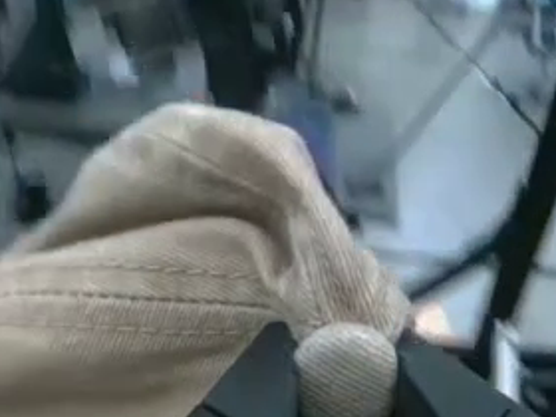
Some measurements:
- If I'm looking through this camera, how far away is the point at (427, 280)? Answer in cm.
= 79.4
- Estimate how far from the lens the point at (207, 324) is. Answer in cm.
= 10.7
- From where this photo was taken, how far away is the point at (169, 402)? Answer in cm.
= 10.7
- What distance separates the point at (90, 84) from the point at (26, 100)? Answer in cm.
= 12.7
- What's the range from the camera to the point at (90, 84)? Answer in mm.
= 1241
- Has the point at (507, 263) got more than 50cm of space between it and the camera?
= Yes.
